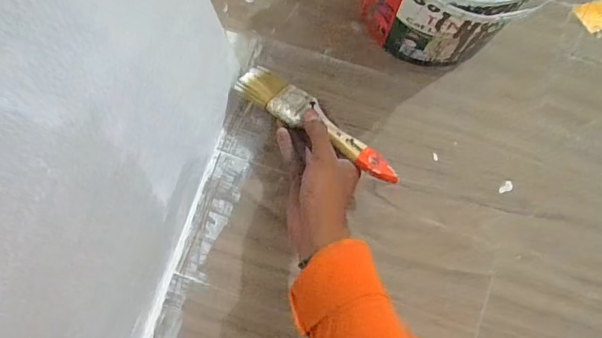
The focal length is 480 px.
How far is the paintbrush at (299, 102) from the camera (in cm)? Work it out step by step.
Edge pixels: (237, 78), (398, 179)
Physical size across the line of sight ≈ 20.7 cm
Size in the image = √((398 − 237)² + (179 − 78)²) = 190 px
Distance = focal length × physical size ÷ size in the image = 480 × 20.7 ÷ 190 = 52.3 cm
